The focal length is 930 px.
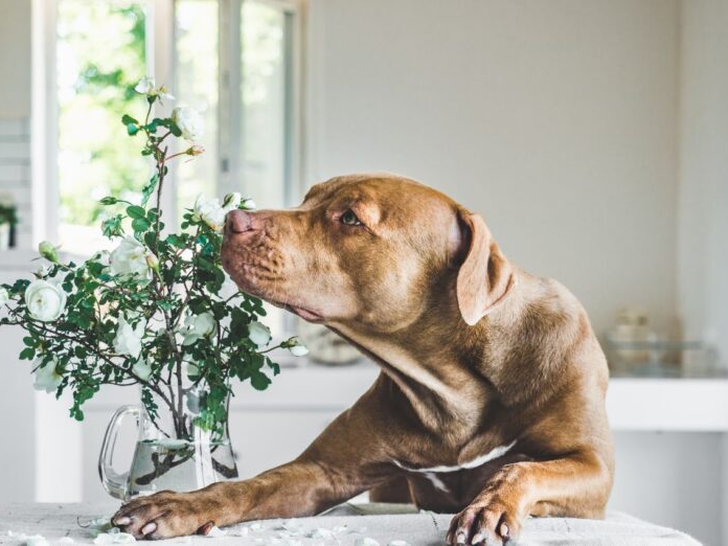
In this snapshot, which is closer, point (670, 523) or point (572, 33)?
point (670, 523)

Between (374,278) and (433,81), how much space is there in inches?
114

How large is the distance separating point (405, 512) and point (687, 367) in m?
2.53

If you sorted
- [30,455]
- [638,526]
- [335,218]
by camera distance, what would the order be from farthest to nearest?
[30,455] > [335,218] > [638,526]

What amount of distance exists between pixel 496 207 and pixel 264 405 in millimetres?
1385

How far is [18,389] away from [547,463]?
1999mm

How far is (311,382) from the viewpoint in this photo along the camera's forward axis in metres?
3.43

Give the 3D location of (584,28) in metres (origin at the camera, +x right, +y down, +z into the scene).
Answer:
(0.95, -1.05, 4.03)

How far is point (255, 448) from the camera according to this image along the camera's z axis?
342 centimetres

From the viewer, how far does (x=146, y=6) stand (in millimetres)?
3954

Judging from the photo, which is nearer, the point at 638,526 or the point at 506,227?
the point at 638,526

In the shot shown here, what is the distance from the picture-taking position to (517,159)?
4.06 meters

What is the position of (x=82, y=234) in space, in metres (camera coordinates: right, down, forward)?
(-1.25, -0.17, 4.12)

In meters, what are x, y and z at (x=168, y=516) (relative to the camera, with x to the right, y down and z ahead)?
(-0.23, 0.28, 1.08)

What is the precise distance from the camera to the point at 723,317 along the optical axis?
3526 millimetres

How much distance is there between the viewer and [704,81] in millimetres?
3735

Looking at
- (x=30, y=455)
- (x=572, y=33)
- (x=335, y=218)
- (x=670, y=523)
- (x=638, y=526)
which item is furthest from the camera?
(x=572, y=33)

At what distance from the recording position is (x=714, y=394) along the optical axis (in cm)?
322

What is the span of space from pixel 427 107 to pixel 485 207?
504 mm

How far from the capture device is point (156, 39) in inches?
154

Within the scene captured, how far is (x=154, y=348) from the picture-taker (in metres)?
1.19

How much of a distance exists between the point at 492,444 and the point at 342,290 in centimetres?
30

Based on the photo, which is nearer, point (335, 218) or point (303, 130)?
point (335, 218)
